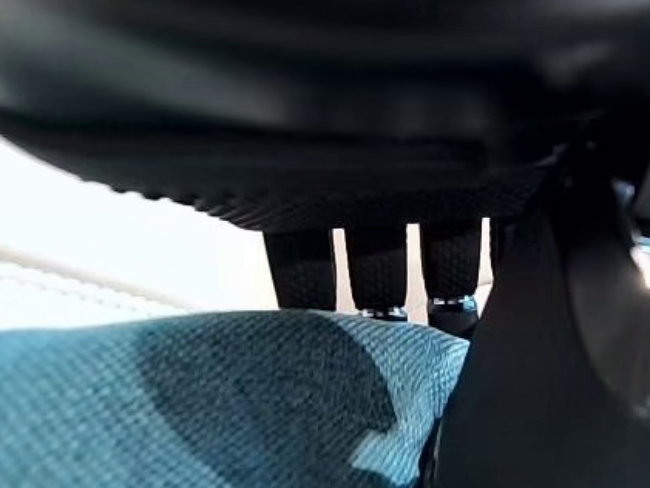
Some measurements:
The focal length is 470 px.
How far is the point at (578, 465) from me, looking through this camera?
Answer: 0.047 metres
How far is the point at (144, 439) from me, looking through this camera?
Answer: 0.072 metres
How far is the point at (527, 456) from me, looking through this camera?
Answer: 0.052 metres
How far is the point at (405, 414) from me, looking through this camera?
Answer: 0.078 metres
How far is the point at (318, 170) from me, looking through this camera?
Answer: 0.068 metres
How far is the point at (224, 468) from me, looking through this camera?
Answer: 0.071 metres
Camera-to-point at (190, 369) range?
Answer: 0.081 metres
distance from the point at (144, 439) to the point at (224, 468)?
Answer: 0.012 metres
